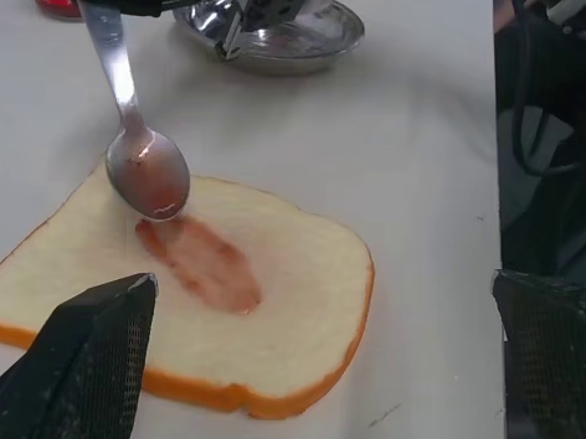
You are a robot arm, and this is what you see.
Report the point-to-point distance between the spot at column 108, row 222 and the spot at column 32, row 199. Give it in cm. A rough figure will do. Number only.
5
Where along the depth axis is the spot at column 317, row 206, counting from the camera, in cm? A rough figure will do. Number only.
24
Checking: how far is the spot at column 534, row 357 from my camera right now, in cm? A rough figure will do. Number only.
9
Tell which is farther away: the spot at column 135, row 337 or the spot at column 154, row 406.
spot at column 154, row 406
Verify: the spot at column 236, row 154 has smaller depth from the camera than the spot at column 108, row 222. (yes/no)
no
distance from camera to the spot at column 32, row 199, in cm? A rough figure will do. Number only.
22
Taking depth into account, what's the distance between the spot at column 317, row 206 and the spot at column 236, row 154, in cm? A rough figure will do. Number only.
6
